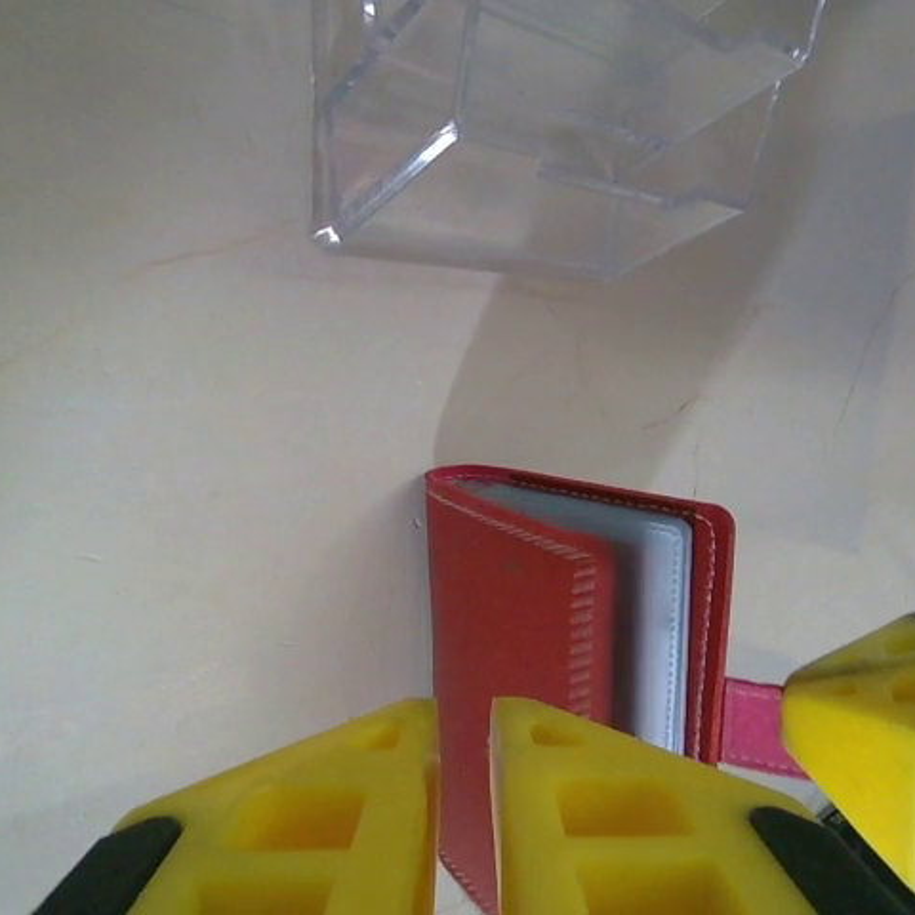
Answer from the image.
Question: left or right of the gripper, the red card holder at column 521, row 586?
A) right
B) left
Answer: A) right

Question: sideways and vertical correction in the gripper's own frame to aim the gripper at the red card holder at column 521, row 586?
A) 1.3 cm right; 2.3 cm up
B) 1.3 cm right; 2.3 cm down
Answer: B) 1.3 cm right; 2.3 cm down

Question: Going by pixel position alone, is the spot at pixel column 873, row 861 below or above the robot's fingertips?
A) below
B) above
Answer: A) below

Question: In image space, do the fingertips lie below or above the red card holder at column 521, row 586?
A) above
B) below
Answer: B) below

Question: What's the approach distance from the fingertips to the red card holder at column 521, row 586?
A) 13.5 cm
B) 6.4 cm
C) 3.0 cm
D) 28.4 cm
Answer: B) 6.4 cm

